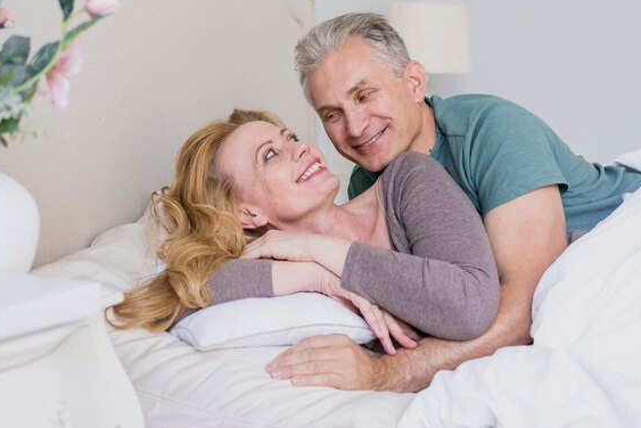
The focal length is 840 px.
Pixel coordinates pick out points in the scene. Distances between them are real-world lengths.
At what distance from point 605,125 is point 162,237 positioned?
318 cm

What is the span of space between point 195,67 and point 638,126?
2784 millimetres

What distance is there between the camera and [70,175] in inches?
70.4

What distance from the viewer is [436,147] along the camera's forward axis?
1.98m

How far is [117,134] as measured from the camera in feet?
6.50

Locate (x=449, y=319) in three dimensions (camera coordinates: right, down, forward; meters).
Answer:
(0.23, 0.19, 1.47)

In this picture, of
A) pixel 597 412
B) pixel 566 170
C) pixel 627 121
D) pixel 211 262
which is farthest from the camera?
pixel 627 121

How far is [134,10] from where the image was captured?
2063 mm

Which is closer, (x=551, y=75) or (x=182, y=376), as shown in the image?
(x=182, y=376)

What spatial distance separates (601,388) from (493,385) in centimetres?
16

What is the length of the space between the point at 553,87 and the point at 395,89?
105 inches

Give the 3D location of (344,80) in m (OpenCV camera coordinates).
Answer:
(0.06, -0.32, 1.98)

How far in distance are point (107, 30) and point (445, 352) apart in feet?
3.54

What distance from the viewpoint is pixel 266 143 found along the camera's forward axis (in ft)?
5.90

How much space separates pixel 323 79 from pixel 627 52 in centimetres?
280

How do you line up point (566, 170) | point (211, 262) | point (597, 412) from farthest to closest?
point (566, 170) → point (211, 262) → point (597, 412)

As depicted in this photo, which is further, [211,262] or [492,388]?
[211,262]

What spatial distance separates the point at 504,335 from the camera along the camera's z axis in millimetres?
1538

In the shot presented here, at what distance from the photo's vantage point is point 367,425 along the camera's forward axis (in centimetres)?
126

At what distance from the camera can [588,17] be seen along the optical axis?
14.2 ft

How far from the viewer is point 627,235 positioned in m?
1.50

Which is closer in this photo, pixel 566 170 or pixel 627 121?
pixel 566 170

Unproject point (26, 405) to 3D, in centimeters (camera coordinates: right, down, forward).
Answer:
(-30, 20, 86)
